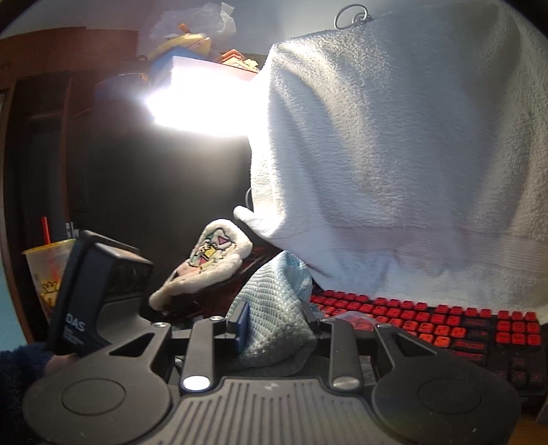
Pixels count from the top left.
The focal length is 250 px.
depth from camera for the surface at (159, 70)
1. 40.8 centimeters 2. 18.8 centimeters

1. 40.8 centimeters

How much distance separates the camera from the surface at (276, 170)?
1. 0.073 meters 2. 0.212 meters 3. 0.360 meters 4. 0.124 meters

3. 0.360 meters

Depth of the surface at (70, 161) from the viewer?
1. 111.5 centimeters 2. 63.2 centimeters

1. 111.5 centimeters

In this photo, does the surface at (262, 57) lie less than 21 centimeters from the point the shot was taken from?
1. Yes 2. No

2. No

